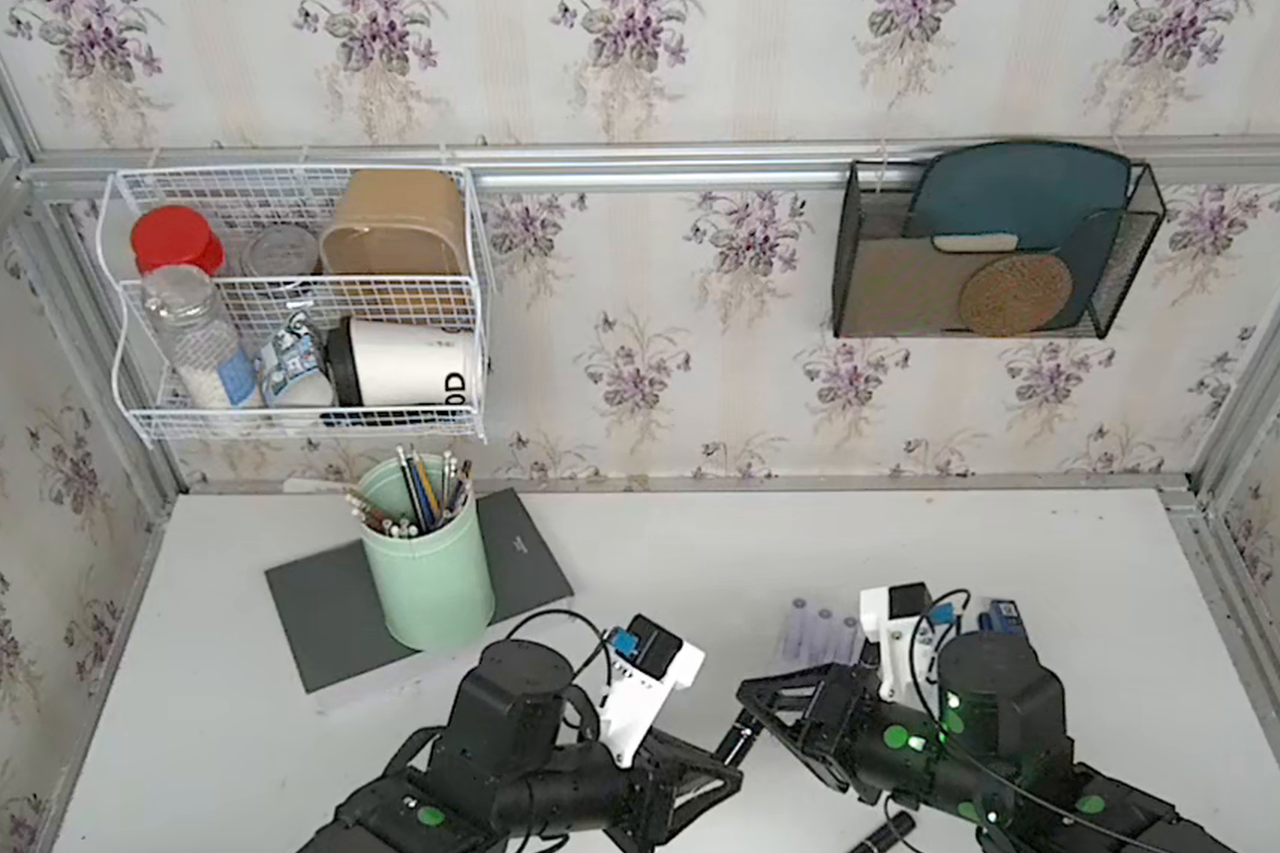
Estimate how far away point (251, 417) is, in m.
0.957
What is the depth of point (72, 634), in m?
1.084
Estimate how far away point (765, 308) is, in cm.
111.5
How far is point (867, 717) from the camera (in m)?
0.710
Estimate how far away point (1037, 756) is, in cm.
62.0
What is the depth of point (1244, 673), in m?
1.079
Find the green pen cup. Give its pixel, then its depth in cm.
(424, 532), 92.0 cm
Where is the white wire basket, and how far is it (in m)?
(296, 305), 0.957 m
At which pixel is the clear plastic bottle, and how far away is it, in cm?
(194, 347), 92.8 cm
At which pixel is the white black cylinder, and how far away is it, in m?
(372, 363), 0.940 m
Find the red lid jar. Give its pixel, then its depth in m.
(162, 236), 0.926 m
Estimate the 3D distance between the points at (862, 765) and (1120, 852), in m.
0.171
